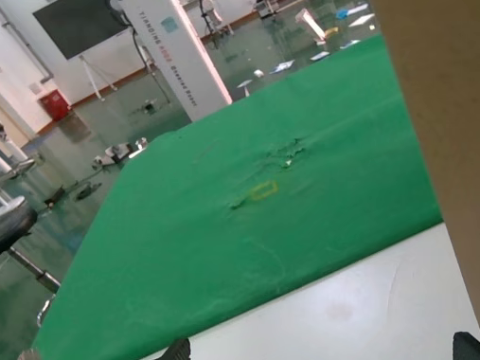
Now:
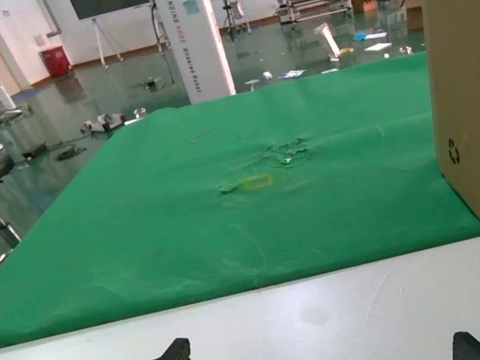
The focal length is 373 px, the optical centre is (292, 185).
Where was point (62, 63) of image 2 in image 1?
[60, 106]
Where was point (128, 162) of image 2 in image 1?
[140, 195]
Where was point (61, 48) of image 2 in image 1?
[56, 91]
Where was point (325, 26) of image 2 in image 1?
[304, 11]
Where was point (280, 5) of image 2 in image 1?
[256, 0]
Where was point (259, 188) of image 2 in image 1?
[266, 196]
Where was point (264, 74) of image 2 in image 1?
[255, 73]
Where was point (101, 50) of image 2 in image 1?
[95, 84]
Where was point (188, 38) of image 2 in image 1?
[174, 56]
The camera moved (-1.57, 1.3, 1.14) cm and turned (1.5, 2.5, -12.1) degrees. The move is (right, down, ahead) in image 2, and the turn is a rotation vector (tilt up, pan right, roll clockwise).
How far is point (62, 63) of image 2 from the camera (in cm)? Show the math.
Match in image 1: (60, 106)
Lens distortion: small
Without the rotation = (60, 106) rotated by (-1.5, -2.5, 12.1) degrees = (60, 65)
Shift in x = 60 - 62 = -2 px, too small to triangulate
Depth ≈ 588.6 cm
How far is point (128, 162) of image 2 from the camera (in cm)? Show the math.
Match in image 1: (140, 195)
Lens distortion: small
Without the rotation = (140, 195) rotated by (-1.5, -2.5, 12.1) degrees = (121, 171)
Shift in y = 171 - 162 = 9 px, too small to triangulate
Depth ≈ 60.1 cm
